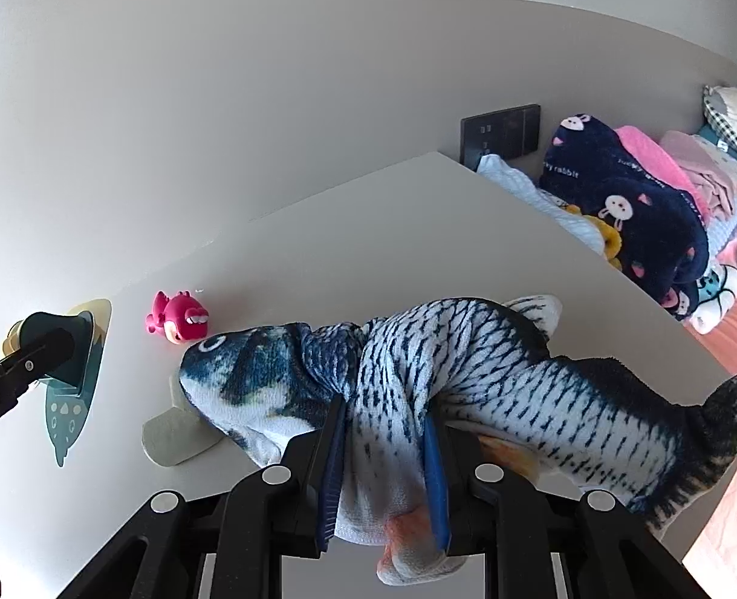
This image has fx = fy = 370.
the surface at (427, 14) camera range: 335 millimeters
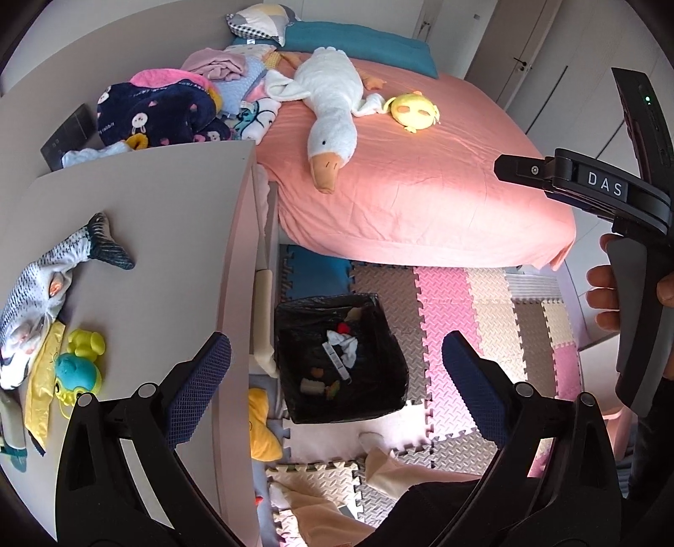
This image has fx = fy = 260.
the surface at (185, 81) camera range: 375 millimeters
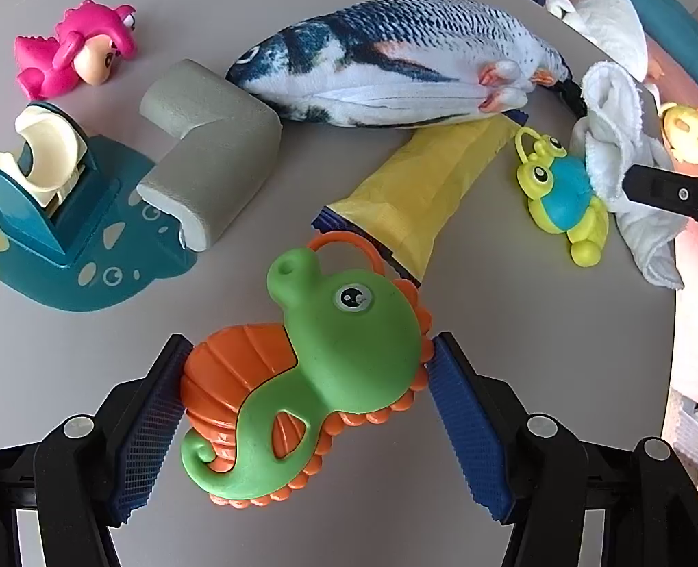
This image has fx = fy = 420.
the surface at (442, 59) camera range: 165 millimeters
